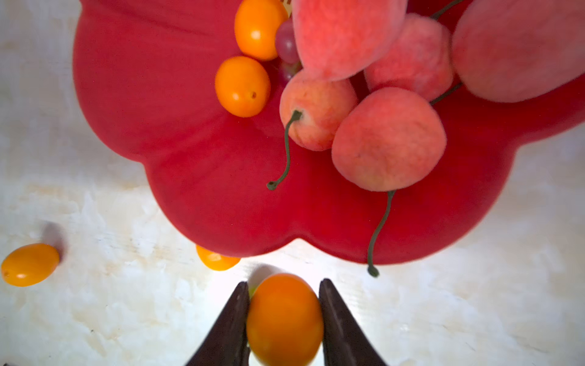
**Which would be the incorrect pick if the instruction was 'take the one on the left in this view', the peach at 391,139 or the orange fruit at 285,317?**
The peach

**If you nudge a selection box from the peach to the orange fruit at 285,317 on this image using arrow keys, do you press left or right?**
Left

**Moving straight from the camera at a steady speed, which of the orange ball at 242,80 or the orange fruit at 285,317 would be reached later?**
The orange ball

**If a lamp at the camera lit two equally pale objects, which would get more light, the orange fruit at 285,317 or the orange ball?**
The orange fruit

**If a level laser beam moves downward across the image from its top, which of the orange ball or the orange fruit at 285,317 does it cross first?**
The orange ball

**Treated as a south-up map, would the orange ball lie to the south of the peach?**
Yes

